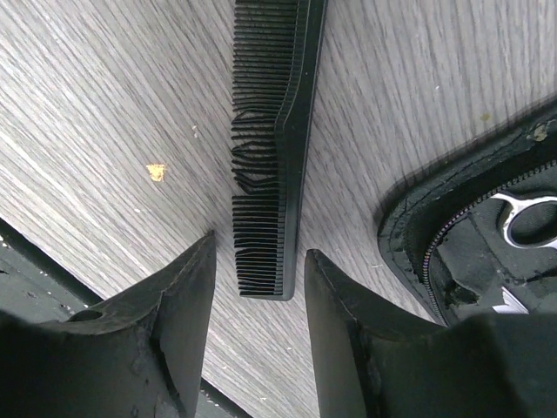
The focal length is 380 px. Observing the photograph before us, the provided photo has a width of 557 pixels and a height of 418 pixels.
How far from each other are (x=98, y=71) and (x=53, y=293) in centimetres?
10.8

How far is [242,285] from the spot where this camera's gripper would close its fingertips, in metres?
0.02

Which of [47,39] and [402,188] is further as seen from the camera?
[402,188]

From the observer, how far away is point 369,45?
0.11 meters

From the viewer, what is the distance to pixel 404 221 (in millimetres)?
137

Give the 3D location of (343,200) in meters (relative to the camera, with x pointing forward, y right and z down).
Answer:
(0.140, 0.024, -0.003)

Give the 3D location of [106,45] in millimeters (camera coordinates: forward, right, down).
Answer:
(100, -47, -45)

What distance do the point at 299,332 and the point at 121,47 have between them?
6.03 inches

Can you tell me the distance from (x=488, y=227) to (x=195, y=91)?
0.387 ft

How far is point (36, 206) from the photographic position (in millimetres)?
133

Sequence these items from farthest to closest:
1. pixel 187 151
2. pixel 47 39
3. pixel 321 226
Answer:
1. pixel 321 226
2. pixel 187 151
3. pixel 47 39

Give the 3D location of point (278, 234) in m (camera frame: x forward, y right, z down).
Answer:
(0.145, 0.000, 0.010)

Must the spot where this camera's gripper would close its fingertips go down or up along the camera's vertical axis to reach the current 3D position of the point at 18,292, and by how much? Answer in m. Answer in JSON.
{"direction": "down", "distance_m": 0.019}

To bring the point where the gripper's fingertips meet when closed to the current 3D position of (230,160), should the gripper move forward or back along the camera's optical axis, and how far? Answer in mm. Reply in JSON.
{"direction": "back", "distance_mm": 23}

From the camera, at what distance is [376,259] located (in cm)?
16.2

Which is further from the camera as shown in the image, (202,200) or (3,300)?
(3,300)

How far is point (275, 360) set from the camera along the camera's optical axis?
0.21 metres

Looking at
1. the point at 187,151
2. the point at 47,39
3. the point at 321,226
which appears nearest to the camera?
the point at 47,39

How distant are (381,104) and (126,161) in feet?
0.28

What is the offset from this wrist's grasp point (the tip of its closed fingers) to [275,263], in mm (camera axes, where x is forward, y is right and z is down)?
(5, 8, 5)

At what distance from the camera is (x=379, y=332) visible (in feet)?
0.21

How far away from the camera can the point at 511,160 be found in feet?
0.40

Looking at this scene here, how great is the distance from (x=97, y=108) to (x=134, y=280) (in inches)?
3.14

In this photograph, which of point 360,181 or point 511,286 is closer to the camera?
point 360,181

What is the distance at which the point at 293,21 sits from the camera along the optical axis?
0.327 feet

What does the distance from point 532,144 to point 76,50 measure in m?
0.14

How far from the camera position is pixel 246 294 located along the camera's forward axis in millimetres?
169
